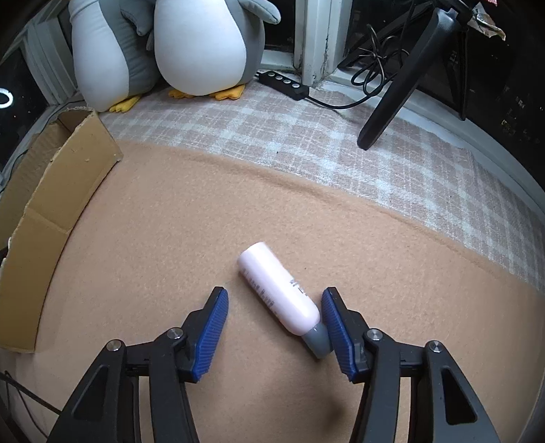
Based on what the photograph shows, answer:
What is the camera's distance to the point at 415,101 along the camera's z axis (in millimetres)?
204

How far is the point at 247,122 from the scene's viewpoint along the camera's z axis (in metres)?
0.195

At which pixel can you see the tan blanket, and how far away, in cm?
(167, 237), 14.1 cm

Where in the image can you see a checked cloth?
(308, 139)

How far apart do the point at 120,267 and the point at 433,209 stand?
0.838ft

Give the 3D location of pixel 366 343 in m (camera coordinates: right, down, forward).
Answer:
(0.036, 0.046, 0.069)

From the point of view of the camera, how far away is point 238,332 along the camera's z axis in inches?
4.45

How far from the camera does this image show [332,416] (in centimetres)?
8.6

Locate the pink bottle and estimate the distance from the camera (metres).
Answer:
(278,290), 0.105 metres

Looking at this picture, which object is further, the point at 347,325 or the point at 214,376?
the point at 214,376

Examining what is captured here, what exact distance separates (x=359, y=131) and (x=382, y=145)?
27 millimetres

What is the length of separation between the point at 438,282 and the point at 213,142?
217 millimetres

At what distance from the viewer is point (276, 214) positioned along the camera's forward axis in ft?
0.481

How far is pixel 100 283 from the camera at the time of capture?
0.125 m

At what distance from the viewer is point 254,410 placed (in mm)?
91

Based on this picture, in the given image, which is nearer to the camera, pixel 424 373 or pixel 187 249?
pixel 424 373

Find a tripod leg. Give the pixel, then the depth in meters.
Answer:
[397, 93], 0.132 meters

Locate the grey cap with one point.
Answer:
(318, 340)

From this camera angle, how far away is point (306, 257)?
133 millimetres

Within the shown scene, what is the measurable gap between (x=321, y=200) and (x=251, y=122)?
4.21 inches

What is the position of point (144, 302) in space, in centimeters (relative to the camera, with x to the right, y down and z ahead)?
(-8.6, 5.3, 12.0)

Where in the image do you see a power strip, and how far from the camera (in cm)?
[284, 84], 21.5 cm

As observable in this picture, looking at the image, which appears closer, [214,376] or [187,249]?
[214,376]
